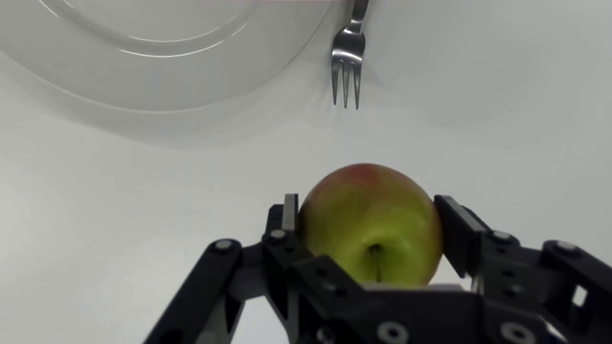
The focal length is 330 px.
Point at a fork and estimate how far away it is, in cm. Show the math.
Position in the image: (348, 46)
Opposite edges: (331, 51), (363, 54)
Size in pixels = √((363 - 331)² + (54 - 51)²) = 32 px
Actual size ≈ 2.5 cm
Distance from the camera = focal length × actual size / size in pixels = 330 × 2.5 / 32 = 25.8 cm
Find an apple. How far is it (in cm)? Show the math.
Position in the image: (370, 217)
Opposite edges: (302, 215), (440, 232)
Size in pixels = √((440 - 302)² + (232 - 215)²) = 139 px
Actual size ≈ 6.1 cm
Distance from the camera = focal length × actual size / size in pixels = 330 × 6.1 / 139 = 14.5 cm
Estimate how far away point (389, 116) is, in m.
0.27
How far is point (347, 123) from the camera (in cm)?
26.9
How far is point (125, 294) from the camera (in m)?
0.29
